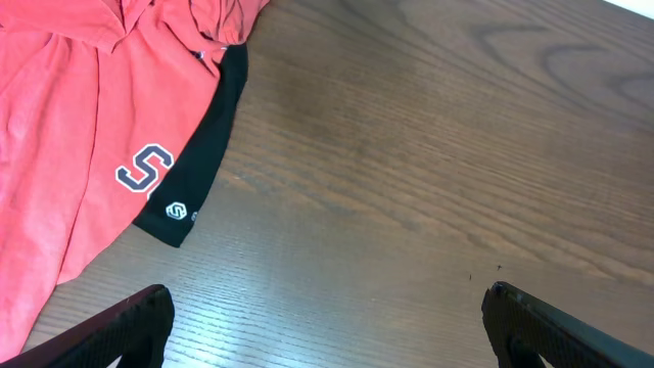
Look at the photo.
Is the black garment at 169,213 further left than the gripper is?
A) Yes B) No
A) Yes
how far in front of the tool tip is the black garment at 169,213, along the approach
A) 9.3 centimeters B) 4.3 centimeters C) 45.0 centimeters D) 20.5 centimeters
D) 20.5 centimeters
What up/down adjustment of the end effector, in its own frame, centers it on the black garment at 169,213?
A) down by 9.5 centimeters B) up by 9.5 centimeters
A) down by 9.5 centimeters
